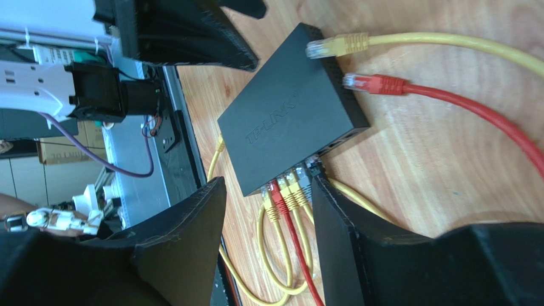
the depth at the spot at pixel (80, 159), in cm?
Close to 348.8 cm.

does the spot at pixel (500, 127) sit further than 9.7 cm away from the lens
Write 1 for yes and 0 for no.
1

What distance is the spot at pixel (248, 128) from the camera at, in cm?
Its depth is about 29.0 cm.

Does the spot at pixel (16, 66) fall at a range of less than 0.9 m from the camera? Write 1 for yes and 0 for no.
1

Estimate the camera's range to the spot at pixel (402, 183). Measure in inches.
Its depth is about 7.9 in.

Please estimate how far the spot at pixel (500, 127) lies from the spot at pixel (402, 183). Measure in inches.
Somewhere around 2.7 in.

